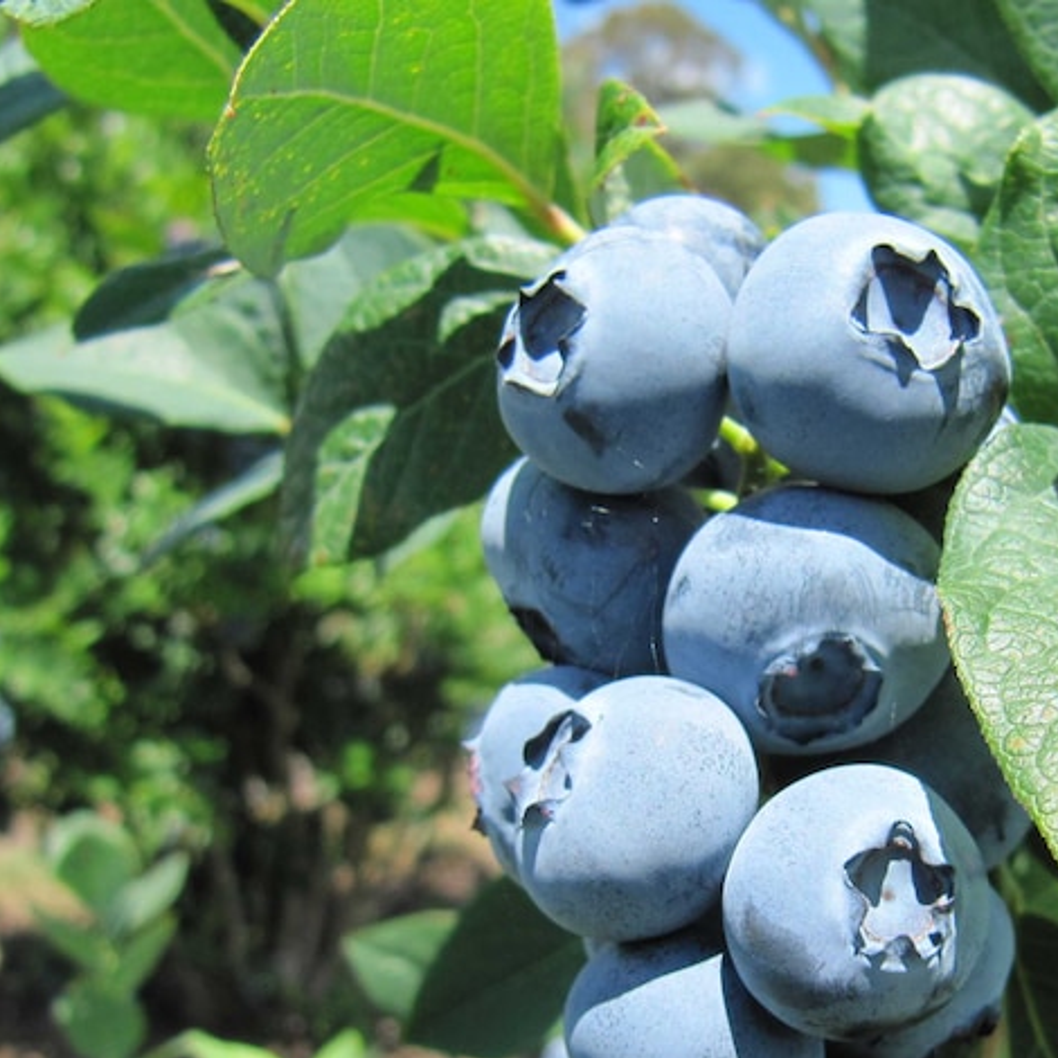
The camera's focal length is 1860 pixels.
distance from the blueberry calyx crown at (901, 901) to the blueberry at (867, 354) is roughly 0.032 meters
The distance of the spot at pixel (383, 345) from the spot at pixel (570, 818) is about 0.046 meters.
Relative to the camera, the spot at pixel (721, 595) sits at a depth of 0.114 meters.
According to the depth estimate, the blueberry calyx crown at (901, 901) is 0.109 meters from the camera.
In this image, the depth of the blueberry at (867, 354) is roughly 0.110 meters.
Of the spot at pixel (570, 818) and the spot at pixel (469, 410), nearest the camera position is the spot at pixel (570, 818).
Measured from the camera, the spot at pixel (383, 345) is 0.141 meters away.
